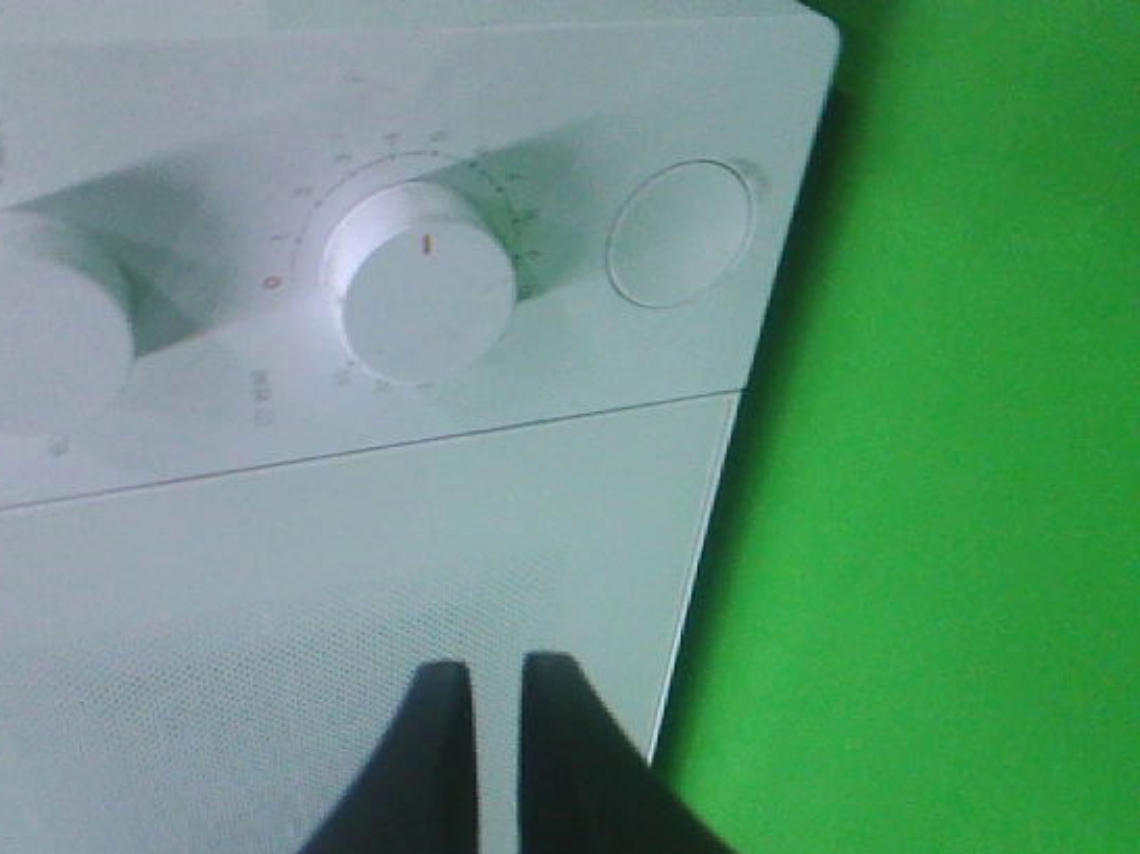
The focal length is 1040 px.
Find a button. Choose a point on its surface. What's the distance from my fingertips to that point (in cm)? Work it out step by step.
Where the fingertips would meet: pixel (473, 732), depth ≈ 12.0 cm
Button: pixel (679, 234), depth ≈ 22.4 cm
Forward = object depth - fingertip depth = 22.4 - 12.0 = 10.4 cm
Right of the fingertips ≈ 4.4 cm
Down from the fingertips ≈ -8.0 cm
Total distance = sqrt(forward^2 + right^2 + down^2) = sqrt(10.4^2 + 4.4^2 + (-8.0)^2) = 13.8 cm
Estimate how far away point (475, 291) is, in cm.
20.0
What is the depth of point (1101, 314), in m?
0.175
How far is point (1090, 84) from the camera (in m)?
0.173
